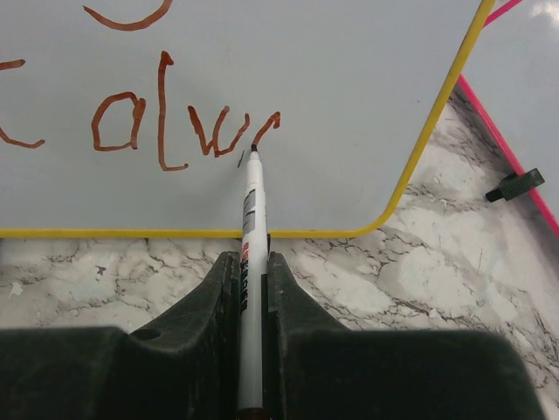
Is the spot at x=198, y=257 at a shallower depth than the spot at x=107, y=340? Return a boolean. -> False
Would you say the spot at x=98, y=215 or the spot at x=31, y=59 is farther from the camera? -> spot at x=98, y=215
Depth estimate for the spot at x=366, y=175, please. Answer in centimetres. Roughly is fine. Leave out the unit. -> 23
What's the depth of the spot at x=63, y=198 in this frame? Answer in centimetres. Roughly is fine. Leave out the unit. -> 19
